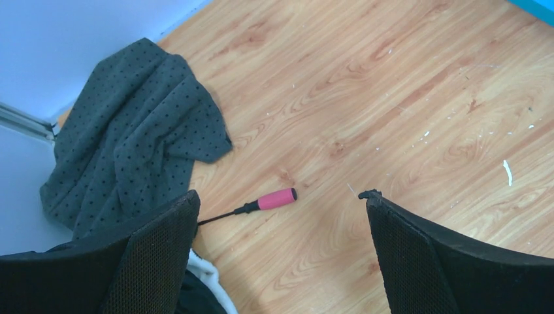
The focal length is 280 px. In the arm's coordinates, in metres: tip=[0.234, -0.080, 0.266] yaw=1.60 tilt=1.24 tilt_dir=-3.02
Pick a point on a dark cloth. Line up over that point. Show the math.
Dark cloth: at (145, 127)
Spot straight below the gripper: (331, 238)
Offset right in the picture ≈ -0.267 m
Offset up in the picture ≈ 0.157 m
Picture right, in the arm's axes = (cos(yaw), sin(yaw)) = (cos(1.60), sin(1.60)) = (-0.029, 1.000)
Picture up, in the arm's axes = (-sin(yaw), cos(yaw)) = (-1.000, -0.029)
Move = offset right × picture right + offset up × picture up = -0.267 × (-0.029, 1.000) + 0.157 × (-1.000, -0.029) = (-0.149, -0.272) m
Target = tip + move = (0.234, -0.080) + (-0.149, -0.272) = (0.085, -0.352) m
Distance to move = √((-0.149)² + (-0.272)²) = 0.310 m
Lined up before the move (within 0.02 m)? 0.310 ≥ 0.02, so no
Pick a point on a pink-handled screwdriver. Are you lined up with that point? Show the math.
Pink-handled screwdriver: at (281, 197)
Spot straight below the gripper: (331, 238)
Offset right in the picture ≈ -0.064 m
Offset up in the picture ≈ 0.054 m
Picture right, in the arm's axes = (cos(yaw), sin(yaw)) = (cos(1.60), sin(1.60)) = (-0.029, 1.000)
Picture up, in the arm's axes = (-sin(yaw), cos(yaw)) = (-1.000, -0.029)
Move = offset right × picture right + offset up × picture up = -0.064 × (-0.029, 1.000) + 0.054 × (-1.000, -0.029) = (-0.052, -0.066) m
Target = tip + move = (0.234, -0.080) + (-0.052, -0.066) = (0.182, -0.146) m
Distance to move = √((-0.052)² + (-0.066)²) = 0.084 m
Lined up (within 0.02 m)? 0.084 ≥ 0.02, so no
